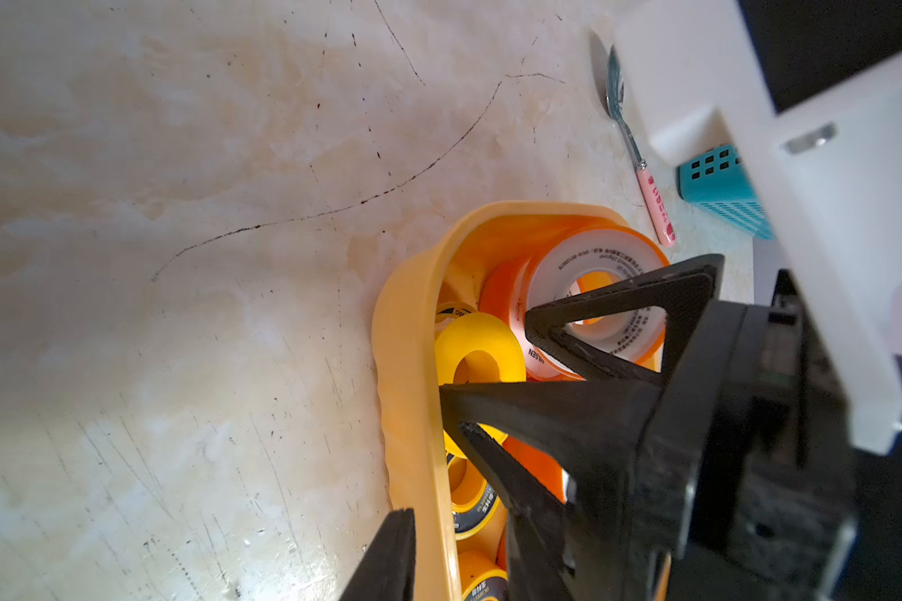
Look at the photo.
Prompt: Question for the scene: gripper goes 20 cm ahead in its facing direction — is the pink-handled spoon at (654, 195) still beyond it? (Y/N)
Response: Y.

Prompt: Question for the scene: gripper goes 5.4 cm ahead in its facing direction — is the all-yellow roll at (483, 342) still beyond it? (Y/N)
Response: Y.

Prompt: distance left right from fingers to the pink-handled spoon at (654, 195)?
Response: The left/right gap between the gripper fingers and the pink-handled spoon at (654, 195) measures 0.187 m to the right.

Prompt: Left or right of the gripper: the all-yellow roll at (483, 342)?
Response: To center on the all-yellow roll at (483, 342), the arm must translate right.

